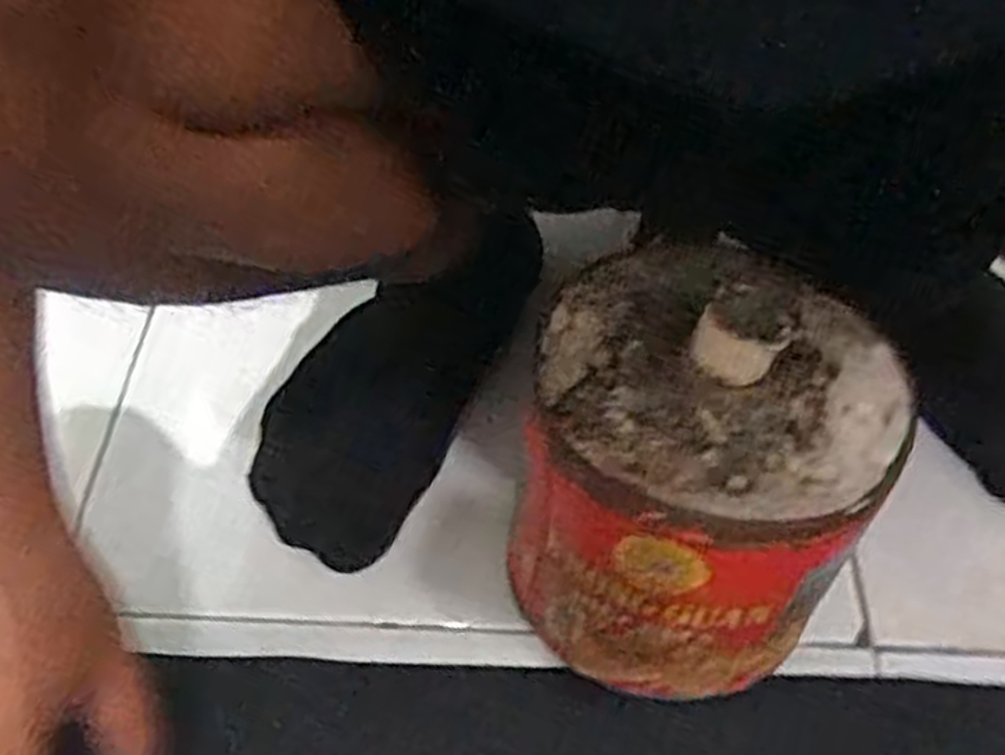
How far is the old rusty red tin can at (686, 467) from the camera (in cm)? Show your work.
Opposite edges: (713, 239), (710, 697)
True size ~ 19.8 cm
Size in pixels = sqrt((713 - 710)**2 + (697 - 239)**2) = 458 px
Focal length ~ 980 px
Depth = focal length * true size / size in pixels = 980 * 19.8 / 458 = 42.4 cm
